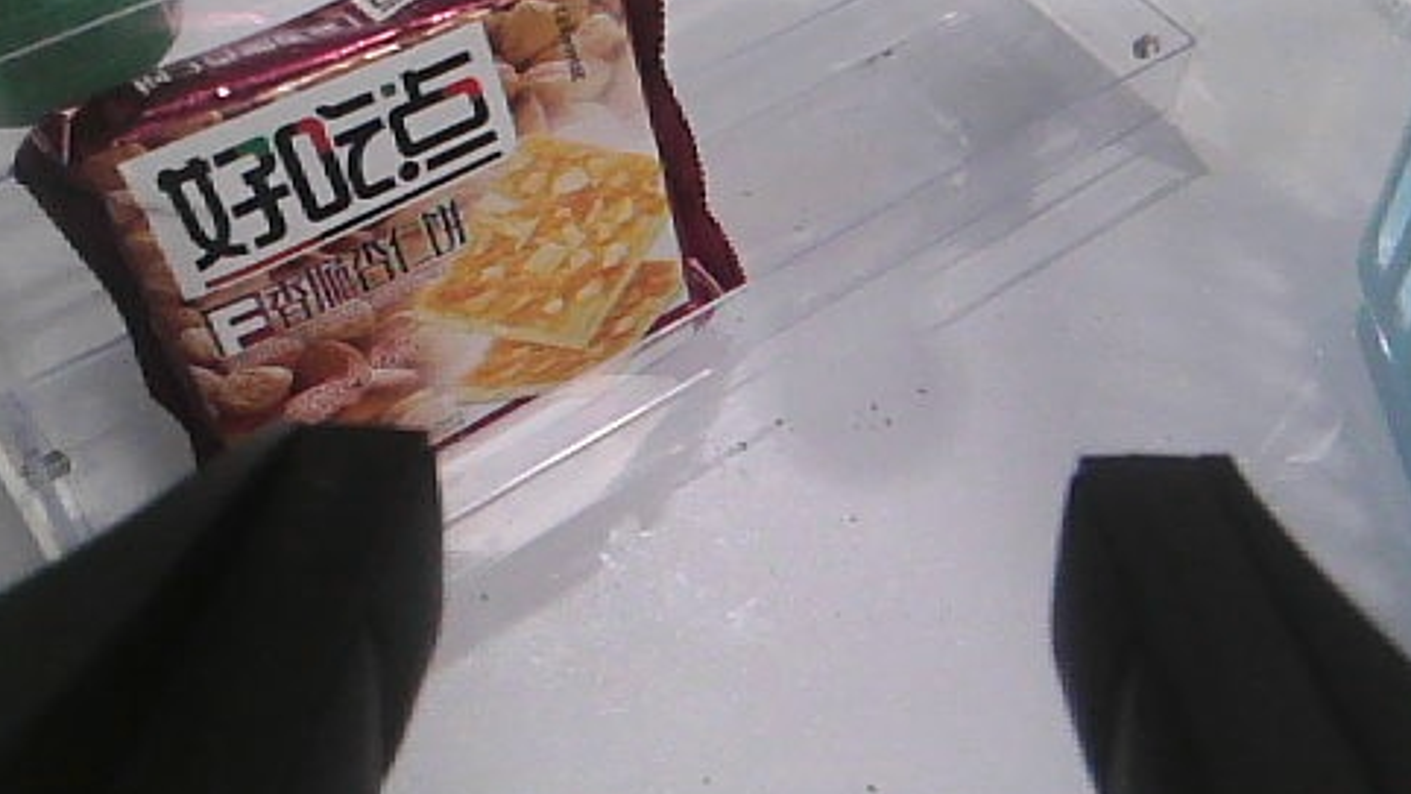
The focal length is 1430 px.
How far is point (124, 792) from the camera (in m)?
0.07
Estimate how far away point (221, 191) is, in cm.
29.6
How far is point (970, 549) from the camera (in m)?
0.38
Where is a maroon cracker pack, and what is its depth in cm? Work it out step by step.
Pixel: (414, 203)
Endpoints: (131, 326), (675, 101)
Apparent size = √((675 - 131)² + (326 - 101)²) = 589 px
Real size ≈ 13.7 cm
Distance from the camera = focal length · real size / apparent size = 1430 · 13.7 / 589 = 33.3 cm
